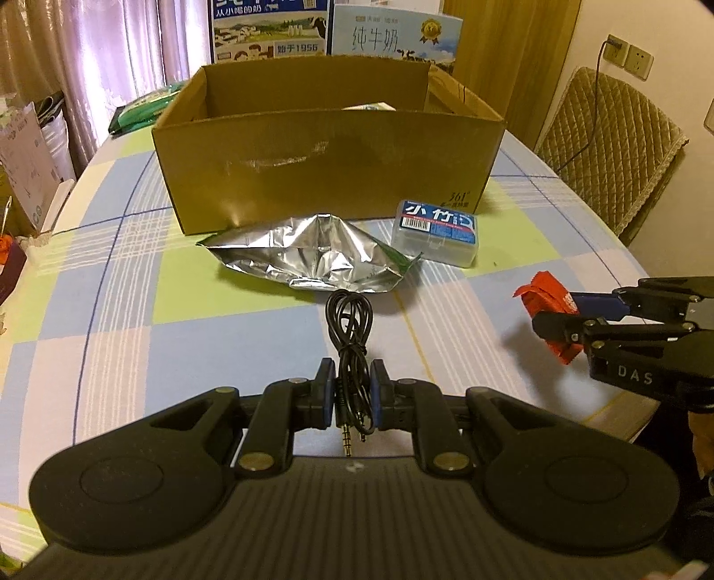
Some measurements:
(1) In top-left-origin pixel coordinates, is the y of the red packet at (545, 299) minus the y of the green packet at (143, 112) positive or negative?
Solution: positive
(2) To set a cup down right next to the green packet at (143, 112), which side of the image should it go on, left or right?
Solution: left
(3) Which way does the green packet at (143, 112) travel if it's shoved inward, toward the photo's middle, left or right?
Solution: right
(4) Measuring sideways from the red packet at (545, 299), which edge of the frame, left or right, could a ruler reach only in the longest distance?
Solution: left
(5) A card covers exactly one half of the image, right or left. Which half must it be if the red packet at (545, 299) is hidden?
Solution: right
